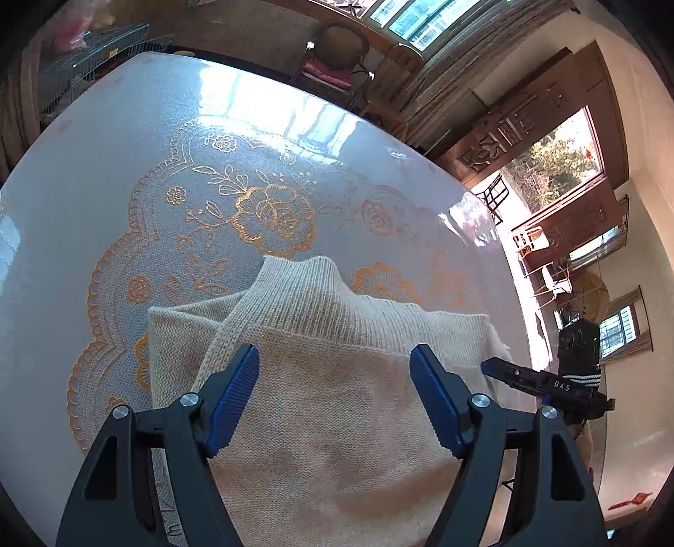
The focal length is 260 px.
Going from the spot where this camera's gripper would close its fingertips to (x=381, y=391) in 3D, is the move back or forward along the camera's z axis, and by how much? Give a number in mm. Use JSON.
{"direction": "forward", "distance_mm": 58}

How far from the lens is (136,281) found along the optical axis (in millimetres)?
153

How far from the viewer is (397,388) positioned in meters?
0.197

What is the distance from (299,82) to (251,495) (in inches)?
82.81

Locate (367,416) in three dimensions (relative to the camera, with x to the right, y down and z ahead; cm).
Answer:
(2.7, 10.4, 17.7)

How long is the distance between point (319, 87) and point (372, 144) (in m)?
1.645

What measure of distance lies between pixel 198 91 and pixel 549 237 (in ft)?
15.679

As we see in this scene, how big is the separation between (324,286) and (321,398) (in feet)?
0.268

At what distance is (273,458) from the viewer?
0.443 ft

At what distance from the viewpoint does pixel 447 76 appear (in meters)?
1.581

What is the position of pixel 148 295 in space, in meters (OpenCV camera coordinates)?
(-0.134, 0.011, 0.156)

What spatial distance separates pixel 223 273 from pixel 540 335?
450.6cm

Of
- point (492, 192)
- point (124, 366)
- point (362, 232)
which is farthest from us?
point (492, 192)

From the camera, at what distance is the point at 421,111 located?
6.439 ft

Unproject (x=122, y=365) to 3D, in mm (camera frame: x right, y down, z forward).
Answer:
(-143, 57, 127)

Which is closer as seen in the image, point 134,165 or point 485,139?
point 134,165

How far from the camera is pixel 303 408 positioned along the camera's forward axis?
16.0 centimetres

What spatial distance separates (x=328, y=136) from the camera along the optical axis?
0.353m

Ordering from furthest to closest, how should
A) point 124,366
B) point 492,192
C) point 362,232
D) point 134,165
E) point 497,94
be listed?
1. point 492,192
2. point 497,94
3. point 362,232
4. point 134,165
5. point 124,366

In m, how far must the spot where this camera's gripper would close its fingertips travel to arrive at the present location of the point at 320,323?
0.043

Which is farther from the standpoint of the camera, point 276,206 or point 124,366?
point 276,206

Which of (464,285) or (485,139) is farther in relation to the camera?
(485,139)

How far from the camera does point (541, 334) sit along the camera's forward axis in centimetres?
310.2

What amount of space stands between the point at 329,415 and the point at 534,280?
462.8 centimetres

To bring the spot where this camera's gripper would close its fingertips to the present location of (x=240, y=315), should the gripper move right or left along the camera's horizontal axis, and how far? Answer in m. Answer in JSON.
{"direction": "left", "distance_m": 0.057}

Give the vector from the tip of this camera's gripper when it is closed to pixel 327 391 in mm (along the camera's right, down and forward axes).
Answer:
(-3, 42, 40)

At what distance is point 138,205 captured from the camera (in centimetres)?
17.2
